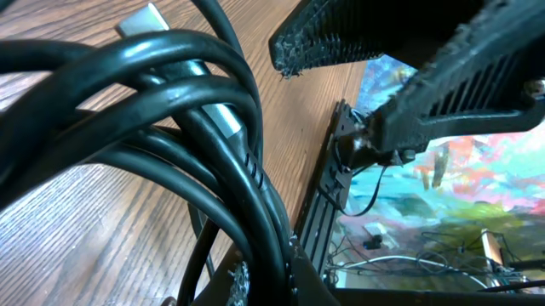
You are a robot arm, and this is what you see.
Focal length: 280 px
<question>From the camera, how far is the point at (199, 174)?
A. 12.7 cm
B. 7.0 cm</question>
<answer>B</answer>
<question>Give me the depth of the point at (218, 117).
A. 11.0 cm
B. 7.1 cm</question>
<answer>B</answer>
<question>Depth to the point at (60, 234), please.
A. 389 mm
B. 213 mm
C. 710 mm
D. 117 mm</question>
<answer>B</answer>
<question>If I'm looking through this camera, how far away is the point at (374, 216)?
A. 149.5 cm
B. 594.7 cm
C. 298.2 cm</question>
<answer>A</answer>
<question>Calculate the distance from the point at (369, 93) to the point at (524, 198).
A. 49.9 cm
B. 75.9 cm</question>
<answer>B</answer>
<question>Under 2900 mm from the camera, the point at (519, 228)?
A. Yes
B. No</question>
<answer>A</answer>
